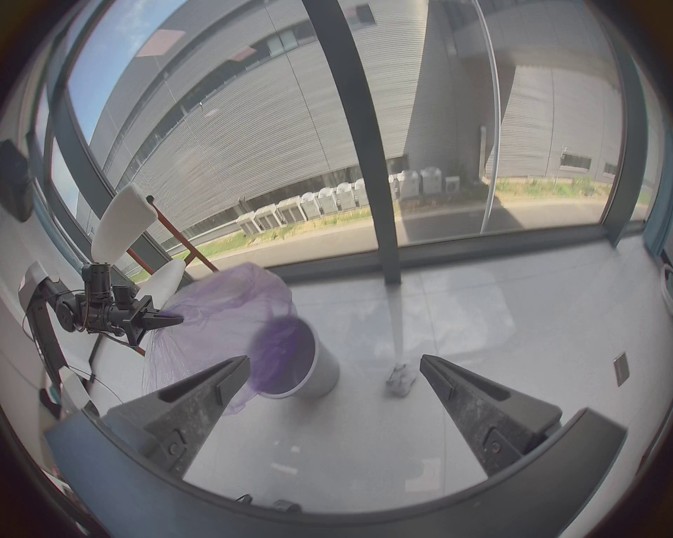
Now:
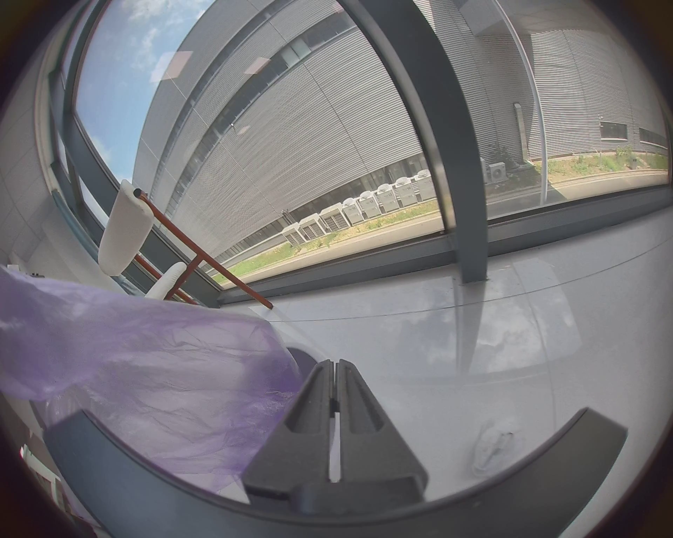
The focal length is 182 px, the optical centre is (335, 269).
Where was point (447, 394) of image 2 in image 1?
[370, 347]
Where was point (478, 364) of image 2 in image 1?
[389, 331]
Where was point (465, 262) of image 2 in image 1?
[386, 271]
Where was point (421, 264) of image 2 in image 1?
[360, 270]
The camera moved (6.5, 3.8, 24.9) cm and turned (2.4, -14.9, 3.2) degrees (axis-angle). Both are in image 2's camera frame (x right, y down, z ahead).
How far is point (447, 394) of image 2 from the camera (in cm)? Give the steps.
Same point in image 1: (370, 347)
Lens distortion: too large to triangulate
Estimated depth ~ 27.6 cm
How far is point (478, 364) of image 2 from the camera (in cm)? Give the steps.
Same point in image 1: (389, 331)
Lens distortion: too large to triangulate
Estimated depth ~ 27.8 cm
